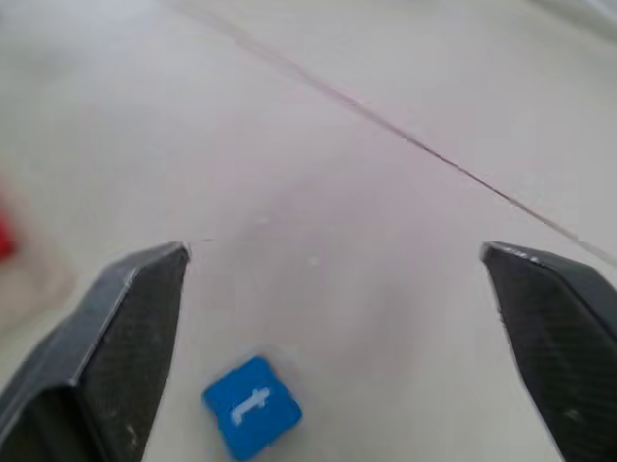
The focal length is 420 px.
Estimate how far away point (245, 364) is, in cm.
16.1
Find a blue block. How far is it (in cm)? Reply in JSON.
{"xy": [254, 408], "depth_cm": 15.2}
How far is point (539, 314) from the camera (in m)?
0.077
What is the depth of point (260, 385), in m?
0.157
